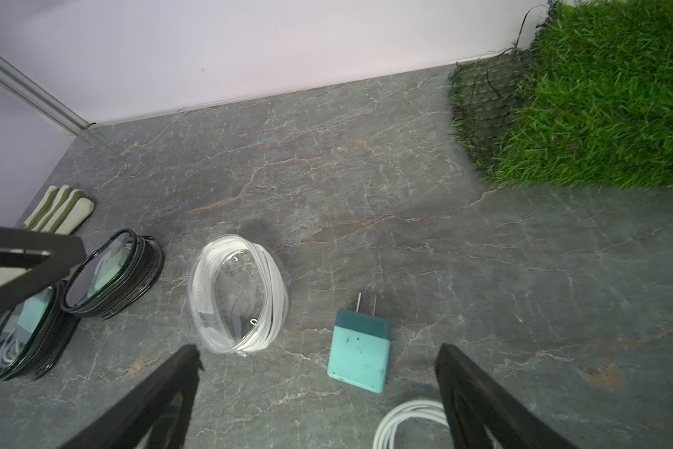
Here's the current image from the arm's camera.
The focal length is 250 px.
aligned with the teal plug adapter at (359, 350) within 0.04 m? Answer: Nope.
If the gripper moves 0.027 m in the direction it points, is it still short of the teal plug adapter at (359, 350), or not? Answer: Yep.
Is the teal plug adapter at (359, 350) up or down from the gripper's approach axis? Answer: Down.
